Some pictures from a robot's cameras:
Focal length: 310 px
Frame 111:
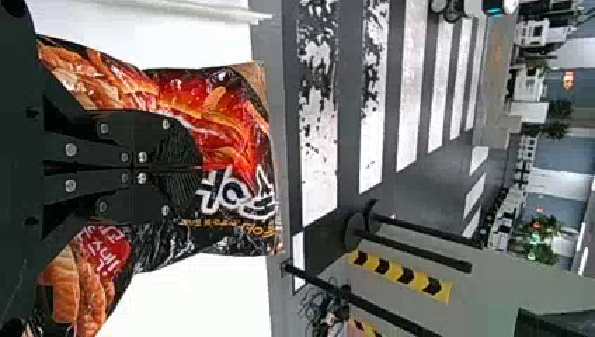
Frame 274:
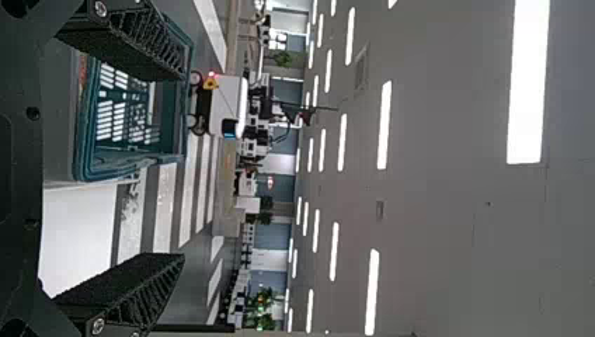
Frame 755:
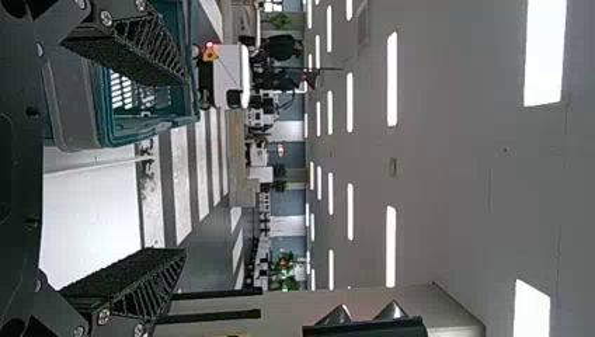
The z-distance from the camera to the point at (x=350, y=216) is 6.71 m.
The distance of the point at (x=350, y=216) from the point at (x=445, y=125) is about 4.03 m.
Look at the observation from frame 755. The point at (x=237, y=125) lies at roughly 7.32 m from the camera.
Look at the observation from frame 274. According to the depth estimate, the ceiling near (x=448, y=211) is 2.73 m from the camera.
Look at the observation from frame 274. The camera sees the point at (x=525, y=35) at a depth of 2.02 m.
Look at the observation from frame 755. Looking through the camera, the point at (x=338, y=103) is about 7.76 m away.
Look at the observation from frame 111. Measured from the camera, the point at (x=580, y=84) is 9.62 m away.
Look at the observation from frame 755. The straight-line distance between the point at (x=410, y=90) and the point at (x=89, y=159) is 3.82 m.
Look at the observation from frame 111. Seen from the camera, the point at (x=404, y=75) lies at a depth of 2.83 m.
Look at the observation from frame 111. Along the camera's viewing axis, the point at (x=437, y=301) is 2.10 m out.
